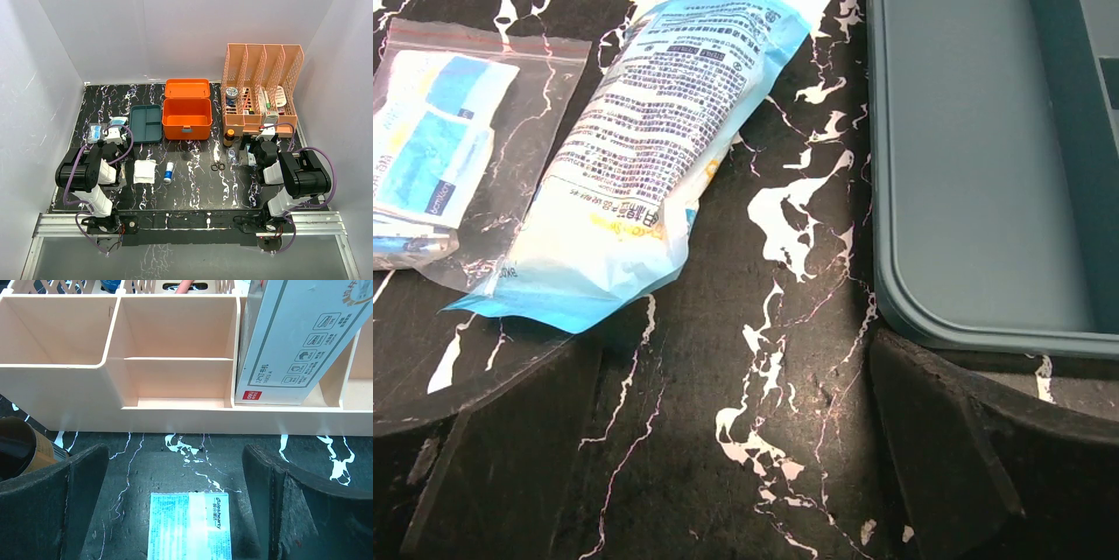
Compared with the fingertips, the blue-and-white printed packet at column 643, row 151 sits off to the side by 2.9 centimetres left.
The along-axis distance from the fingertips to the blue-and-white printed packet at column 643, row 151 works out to 4.5 centimetres.
